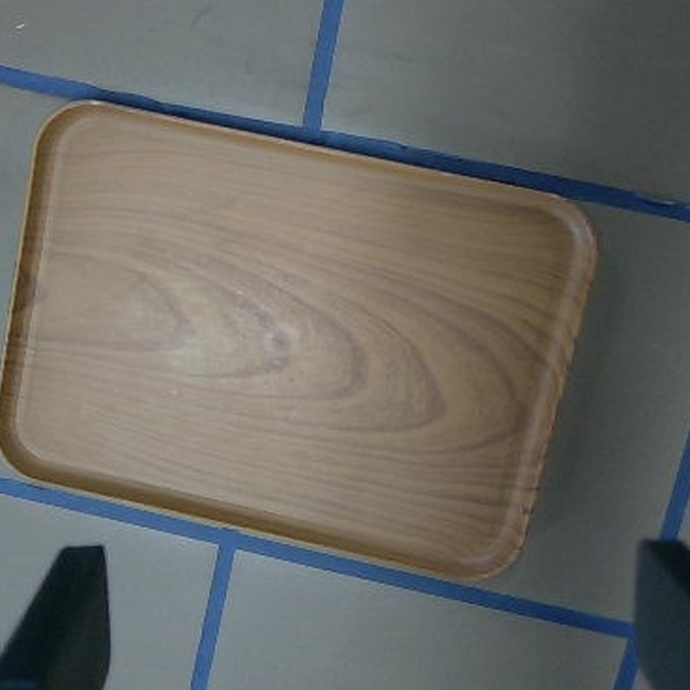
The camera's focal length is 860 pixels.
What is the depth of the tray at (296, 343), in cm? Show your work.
True size ≈ 30.7 cm
Opposite edges: (18, 283), (558, 399)
Size in pixels = √((558 - 18)² + (399 - 283)²) = 552 px
Distance from the camera = focal length · true size / size in pixels = 860 · 30.7 / 552 = 47.8 cm
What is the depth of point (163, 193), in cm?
47.7
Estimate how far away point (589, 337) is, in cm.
47.1
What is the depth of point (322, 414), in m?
0.49
